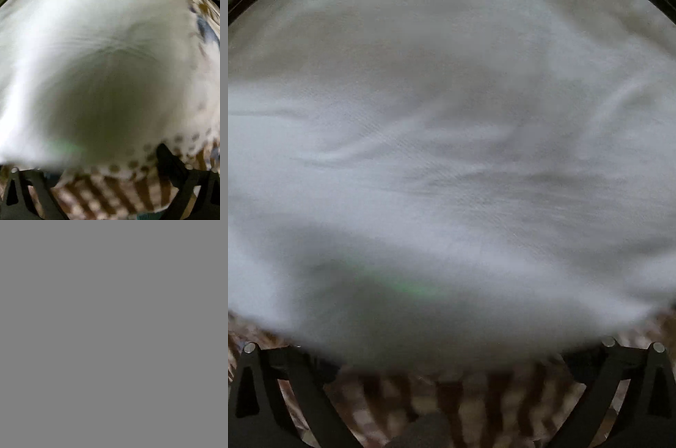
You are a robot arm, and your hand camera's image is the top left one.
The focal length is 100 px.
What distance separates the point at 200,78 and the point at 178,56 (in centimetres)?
4.8

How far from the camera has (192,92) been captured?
0.347 feet

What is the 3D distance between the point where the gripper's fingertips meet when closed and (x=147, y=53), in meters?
0.113

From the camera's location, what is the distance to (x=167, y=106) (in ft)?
0.359

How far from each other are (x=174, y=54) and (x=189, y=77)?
3.6cm

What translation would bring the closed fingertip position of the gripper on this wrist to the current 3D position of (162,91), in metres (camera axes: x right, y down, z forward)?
(0.052, -0.064, -0.023)

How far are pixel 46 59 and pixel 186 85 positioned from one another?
16.6cm

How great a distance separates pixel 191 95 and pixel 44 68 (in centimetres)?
18.2

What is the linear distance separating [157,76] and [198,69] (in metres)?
0.074

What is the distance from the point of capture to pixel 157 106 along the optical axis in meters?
0.109

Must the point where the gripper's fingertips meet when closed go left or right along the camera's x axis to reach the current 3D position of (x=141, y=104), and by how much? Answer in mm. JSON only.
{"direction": "right", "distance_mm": 26}

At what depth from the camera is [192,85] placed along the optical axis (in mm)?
103

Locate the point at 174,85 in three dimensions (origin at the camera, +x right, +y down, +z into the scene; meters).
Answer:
(0.075, -0.030, 0.103)

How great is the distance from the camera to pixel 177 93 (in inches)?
4.17

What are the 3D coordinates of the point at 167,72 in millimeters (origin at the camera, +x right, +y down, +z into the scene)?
(63, -43, 99)

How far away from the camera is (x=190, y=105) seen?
4.35 inches

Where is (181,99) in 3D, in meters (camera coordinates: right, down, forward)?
(0.090, -0.014, 0.108)

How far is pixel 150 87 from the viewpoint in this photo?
0.103m

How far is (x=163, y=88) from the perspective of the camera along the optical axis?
104 mm

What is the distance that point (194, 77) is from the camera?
100 mm

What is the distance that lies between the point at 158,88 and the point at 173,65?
3.7cm
